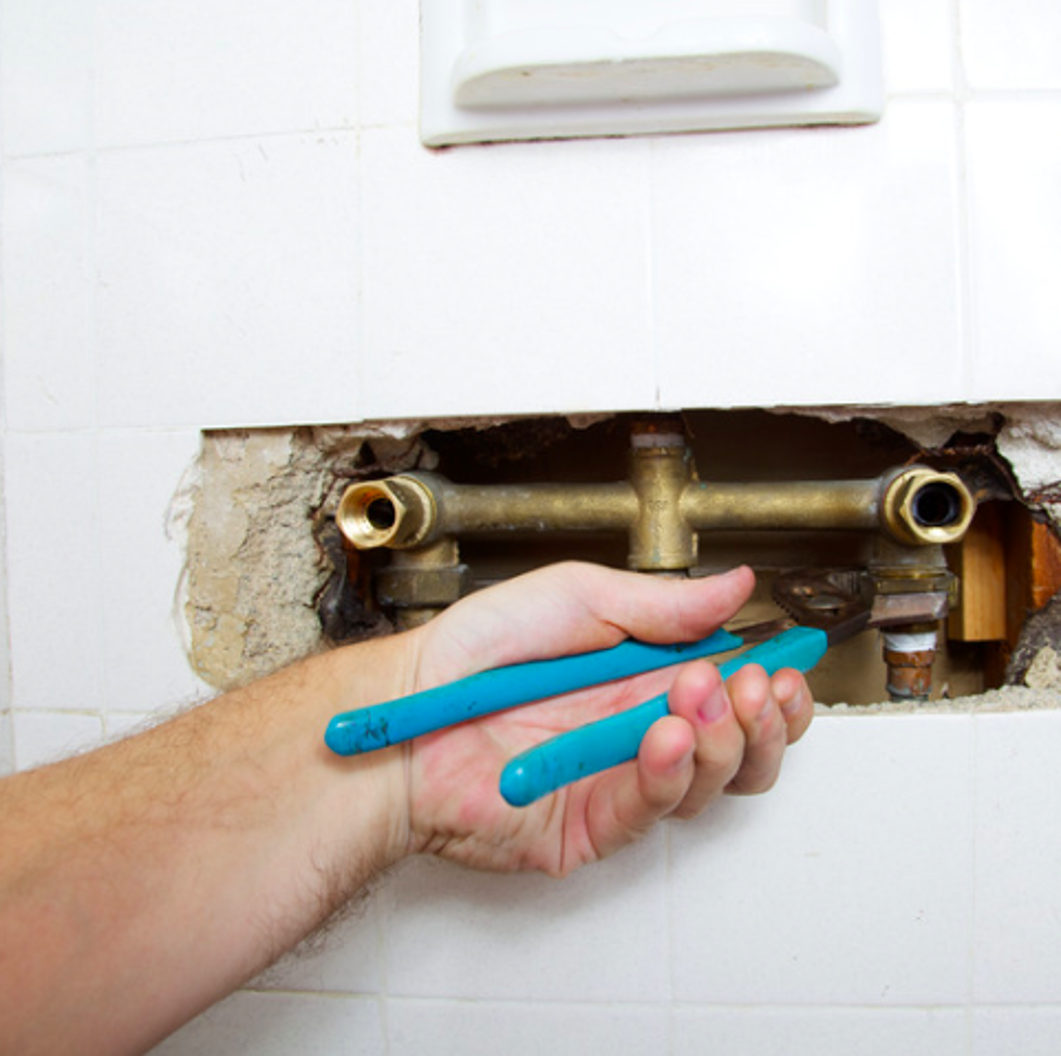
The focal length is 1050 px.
The 3D distance between the pipe nut located at (387, 514) and the brass fitting located at (660, 501) comes to 116 millimeters.
Side to side, the width of the pipe nut located at (387, 514) is about 27 millimeters.
The longest side of the brass fitting located at (660, 501) is approximately 59 millimeters.
A ruler laid along the pipe nut located at (387, 514) would read about 40 millimeters.
At full length, the brass pipe coupling located at (658, 505) measures close to 264 millimeters.
The camera's distance to the pipe nut located at (387, 514) comes out to 451 millimeters.
